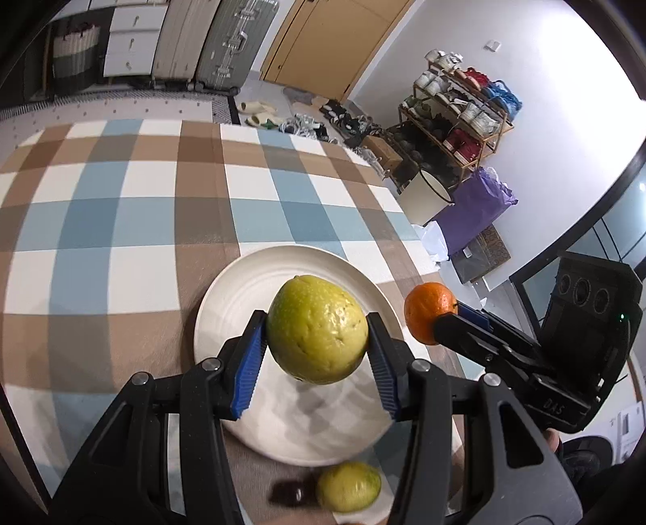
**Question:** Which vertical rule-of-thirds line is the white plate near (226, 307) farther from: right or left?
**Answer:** right

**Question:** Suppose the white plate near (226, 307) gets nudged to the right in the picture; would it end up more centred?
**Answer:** yes

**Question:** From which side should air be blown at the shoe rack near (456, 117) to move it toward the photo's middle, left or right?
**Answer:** right

